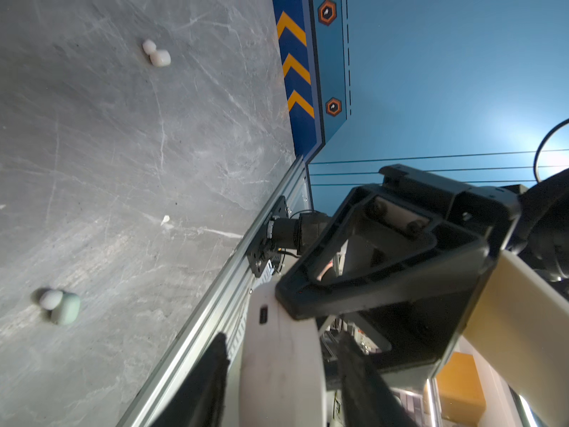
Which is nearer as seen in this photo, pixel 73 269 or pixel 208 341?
pixel 73 269

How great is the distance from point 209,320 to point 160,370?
0.09 m

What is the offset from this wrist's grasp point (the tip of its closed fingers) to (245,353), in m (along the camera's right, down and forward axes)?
(-0.011, -0.006, -0.016)

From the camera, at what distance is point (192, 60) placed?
0.978 feet

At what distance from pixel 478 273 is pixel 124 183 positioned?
0.27 meters

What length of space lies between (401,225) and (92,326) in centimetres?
24.9

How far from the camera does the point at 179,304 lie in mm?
293

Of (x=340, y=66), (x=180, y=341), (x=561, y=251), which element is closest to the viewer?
(x=561, y=251)

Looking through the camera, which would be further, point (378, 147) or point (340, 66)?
point (378, 147)

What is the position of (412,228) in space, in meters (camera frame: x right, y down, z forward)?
(0.059, 0.006, 0.112)

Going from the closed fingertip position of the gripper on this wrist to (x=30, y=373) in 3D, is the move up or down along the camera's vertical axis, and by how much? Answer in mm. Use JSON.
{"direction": "down", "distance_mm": 55}

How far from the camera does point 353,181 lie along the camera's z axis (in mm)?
750

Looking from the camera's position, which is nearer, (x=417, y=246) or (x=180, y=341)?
(x=417, y=246)

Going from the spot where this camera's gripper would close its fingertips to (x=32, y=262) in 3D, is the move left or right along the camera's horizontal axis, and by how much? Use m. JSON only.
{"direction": "left", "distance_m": 0.173}

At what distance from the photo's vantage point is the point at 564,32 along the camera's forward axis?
464 millimetres

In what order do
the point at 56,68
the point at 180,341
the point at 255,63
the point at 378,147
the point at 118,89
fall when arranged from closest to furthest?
the point at 56,68
the point at 118,89
the point at 180,341
the point at 255,63
the point at 378,147

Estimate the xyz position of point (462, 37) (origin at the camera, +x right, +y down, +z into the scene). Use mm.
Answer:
(381, -352, 508)

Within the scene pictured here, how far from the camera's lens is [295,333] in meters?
0.08

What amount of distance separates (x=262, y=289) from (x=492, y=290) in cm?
11.6

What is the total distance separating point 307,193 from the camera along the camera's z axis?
2.643 ft

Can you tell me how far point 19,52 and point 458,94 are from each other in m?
0.73

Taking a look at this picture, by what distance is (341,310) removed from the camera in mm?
87

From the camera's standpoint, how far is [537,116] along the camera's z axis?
1.778 feet

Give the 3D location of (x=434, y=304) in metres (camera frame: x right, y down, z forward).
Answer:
(0.075, 0.042, 0.122)

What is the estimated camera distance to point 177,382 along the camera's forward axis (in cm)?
29.8

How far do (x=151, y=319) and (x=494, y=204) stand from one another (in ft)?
0.98

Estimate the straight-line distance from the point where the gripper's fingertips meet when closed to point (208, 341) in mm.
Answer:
307
